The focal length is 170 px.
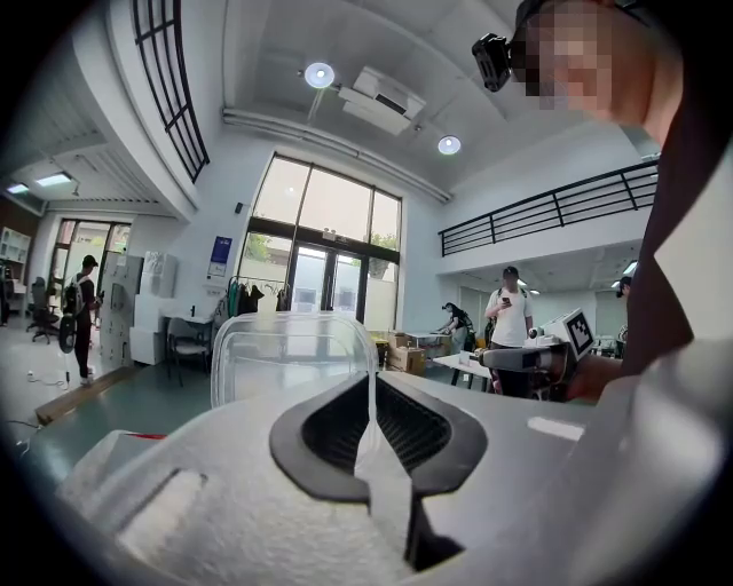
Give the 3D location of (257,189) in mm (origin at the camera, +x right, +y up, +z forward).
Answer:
(-2140, 1866, 2706)

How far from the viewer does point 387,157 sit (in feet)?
12.39

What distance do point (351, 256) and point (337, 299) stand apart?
0.99 m

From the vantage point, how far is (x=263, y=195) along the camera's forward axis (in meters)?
2.96

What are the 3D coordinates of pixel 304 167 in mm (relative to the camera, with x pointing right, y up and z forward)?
(-1511, 2777, 3414)

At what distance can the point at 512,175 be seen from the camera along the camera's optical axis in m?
2.82

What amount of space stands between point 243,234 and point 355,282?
241.7 centimetres

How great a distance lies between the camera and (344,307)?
363.5 centimetres

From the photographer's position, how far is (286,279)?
3063 millimetres

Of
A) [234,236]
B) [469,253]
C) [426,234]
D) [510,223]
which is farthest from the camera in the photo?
[426,234]

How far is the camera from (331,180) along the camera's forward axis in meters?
3.73

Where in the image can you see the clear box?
(285,357)

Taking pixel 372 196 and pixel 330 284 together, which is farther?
pixel 372 196

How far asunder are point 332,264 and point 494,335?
10.098 feet

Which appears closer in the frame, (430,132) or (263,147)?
(263,147)

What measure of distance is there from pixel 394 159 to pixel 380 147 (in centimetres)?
48.3

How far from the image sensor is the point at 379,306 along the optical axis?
4.06 metres

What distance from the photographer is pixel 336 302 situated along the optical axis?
3558 mm
